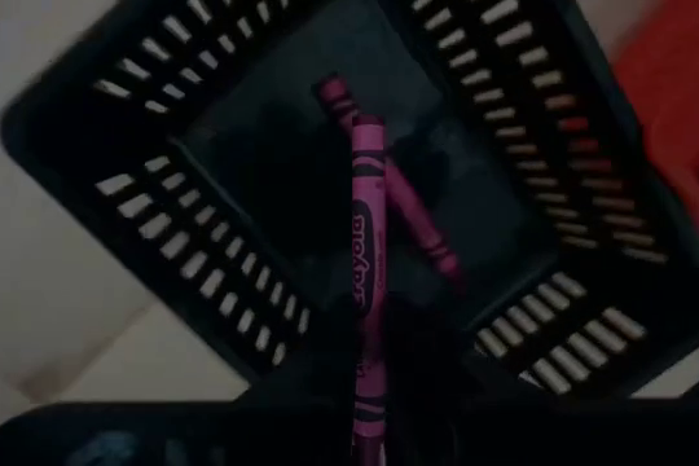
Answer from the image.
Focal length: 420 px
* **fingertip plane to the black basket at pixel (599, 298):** 3.0 centimeters.
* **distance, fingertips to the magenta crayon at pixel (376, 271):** 1.7 centimeters.
